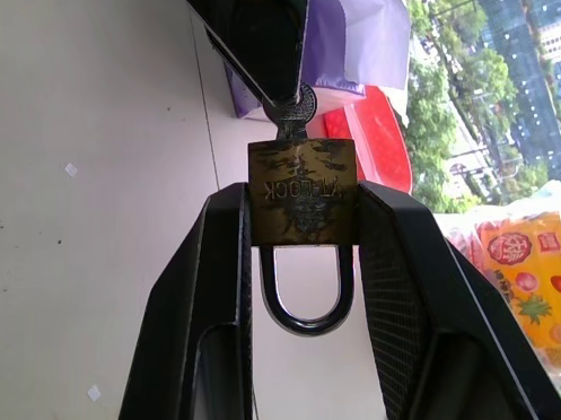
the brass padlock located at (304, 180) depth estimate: 9.5 centimeters
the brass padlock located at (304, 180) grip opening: 2.2 centimeters
